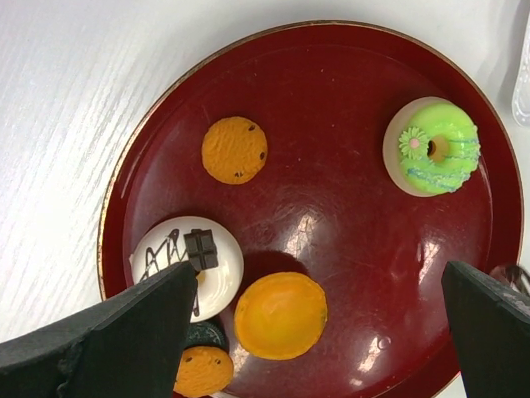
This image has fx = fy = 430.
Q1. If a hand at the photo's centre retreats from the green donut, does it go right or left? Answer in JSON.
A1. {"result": "left"}

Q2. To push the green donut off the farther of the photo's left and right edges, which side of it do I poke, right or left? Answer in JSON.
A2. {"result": "right"}

